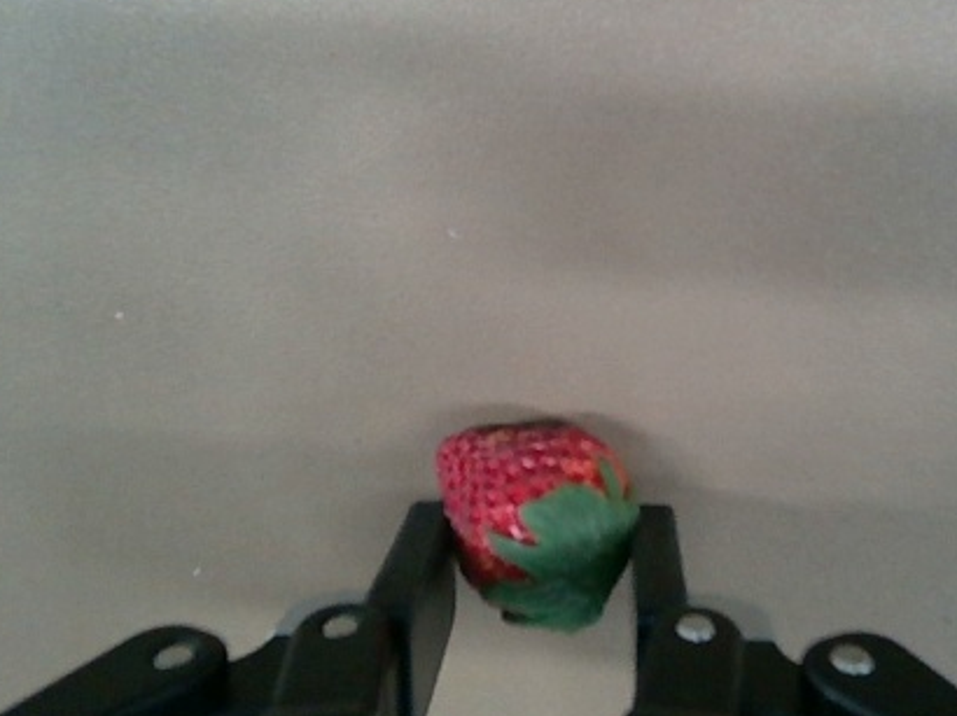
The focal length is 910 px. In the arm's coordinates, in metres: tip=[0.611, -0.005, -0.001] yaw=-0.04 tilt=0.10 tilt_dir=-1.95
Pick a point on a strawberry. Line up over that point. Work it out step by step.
Strawberry: at (540, 507)
Going straight down, the gripper lands at: (546, 558)
Offset right in the image ≈ 0.000 m
Offset up in the image ≈ 0.020 m
Image right, in the arm's axes = (cos(yaw), sin(yaw)) = (cos(-0.04), sin(-0.04)) = (0.999, -0.040)
Image up, in the arm's axes = (-sin(yaw), cos(yaw)) = (0.040, 0.999)
Move = offset right × image right + offset up × image up = 0.000 × (0.999, -0.040) + 0.020 × (0.040, 0.999) = (0.001, 0.020) m
Target = tip + move = (0.611, -0.005) + (0.001, 0.020) = (0.612, 0.015) m
Distance to move = √(0.001² + 0.020²) = 0.02002 m
Lined up before the move (within 0.02 m)? 0.02002 ≥ 0.02, so no
